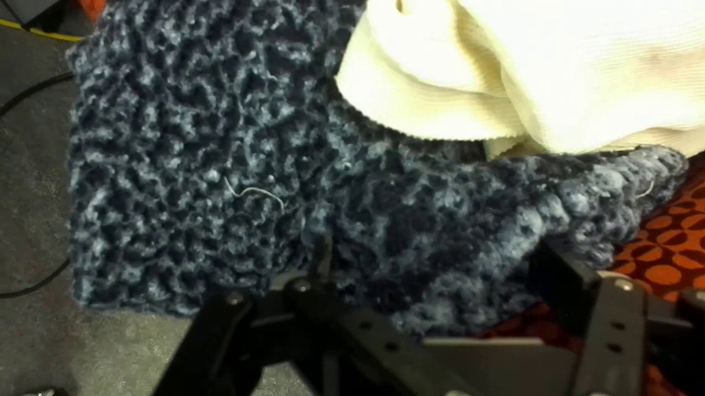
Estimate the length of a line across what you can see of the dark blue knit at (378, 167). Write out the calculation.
Real size ≈ 28.3 cm
Endpoints: (69, 140), (672, 194)
Size in pixels = √((672 - 69)² + (194 - 140)²) = 605 px
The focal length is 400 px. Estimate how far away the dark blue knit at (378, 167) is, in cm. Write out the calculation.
Distance from the camera = focal length · real size / size in pixels = 400 · 28.3 / 605 = 18.7 cm
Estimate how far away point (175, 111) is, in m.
0.181
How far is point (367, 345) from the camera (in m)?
0.087
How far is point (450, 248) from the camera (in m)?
0.147
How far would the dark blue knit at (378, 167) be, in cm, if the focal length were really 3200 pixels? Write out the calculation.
Distance from the camera = focal length · real size / size in pixels = 3200 · 28.3 / 605 = 149.7 cm
